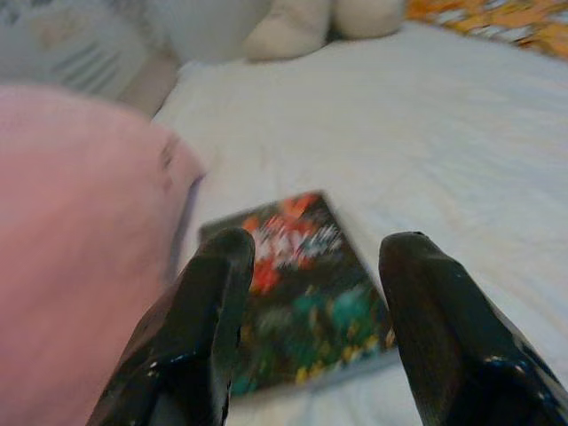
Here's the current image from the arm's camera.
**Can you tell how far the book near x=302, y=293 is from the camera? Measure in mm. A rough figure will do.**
313

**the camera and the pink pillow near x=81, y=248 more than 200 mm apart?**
yes

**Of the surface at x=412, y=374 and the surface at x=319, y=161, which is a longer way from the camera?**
surface at x=319, y=161

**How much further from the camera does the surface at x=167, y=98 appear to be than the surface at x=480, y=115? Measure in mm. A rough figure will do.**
379

